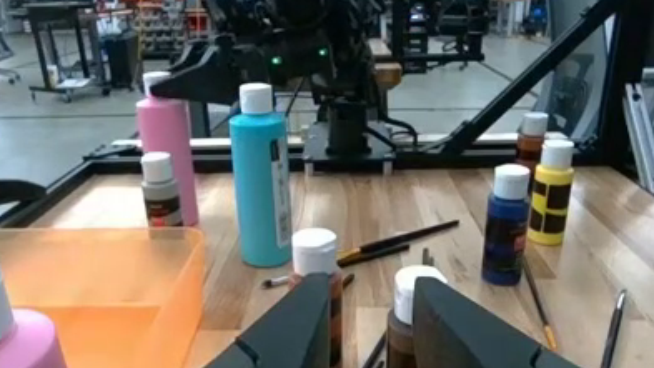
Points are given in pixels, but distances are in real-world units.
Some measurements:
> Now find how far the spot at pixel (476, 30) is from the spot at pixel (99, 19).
About 262.2 centimeters.
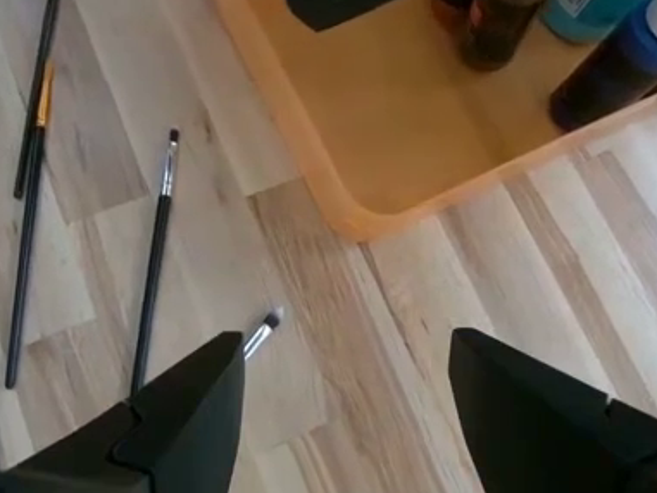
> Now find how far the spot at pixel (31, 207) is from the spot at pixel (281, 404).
About 15.5 centimeters.
